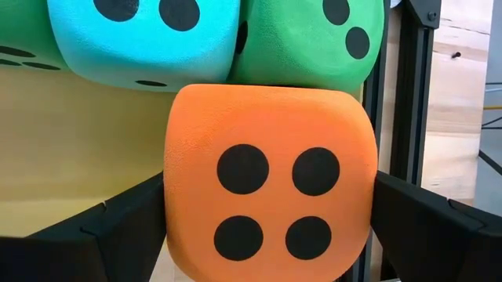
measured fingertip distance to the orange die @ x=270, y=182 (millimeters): 21
